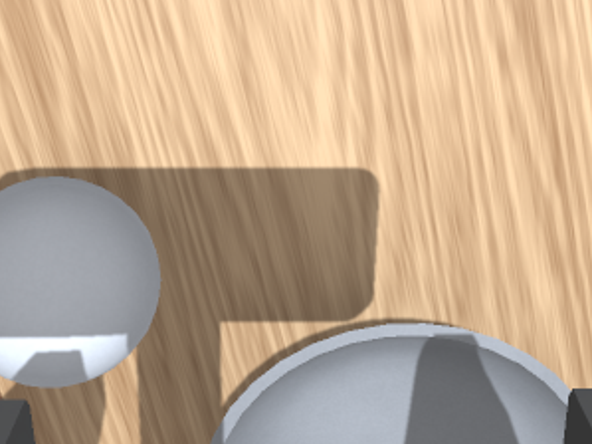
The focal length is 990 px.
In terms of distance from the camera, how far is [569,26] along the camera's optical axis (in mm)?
204

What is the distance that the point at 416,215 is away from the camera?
0.725 ft

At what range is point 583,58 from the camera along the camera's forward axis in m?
0.207

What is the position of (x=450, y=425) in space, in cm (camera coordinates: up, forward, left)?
(-4.9, 23.9, -3.7)

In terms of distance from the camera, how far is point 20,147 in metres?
0.214

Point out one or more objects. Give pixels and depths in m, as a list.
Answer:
- ball (52, 282): 0.182 m

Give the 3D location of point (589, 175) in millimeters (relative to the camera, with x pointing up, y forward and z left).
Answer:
(10, 217, -65)

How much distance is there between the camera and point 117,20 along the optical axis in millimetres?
203

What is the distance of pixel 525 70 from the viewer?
0.208 m

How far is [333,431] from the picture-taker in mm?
239

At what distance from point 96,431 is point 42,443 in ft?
0.045

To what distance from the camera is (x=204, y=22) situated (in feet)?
0.668
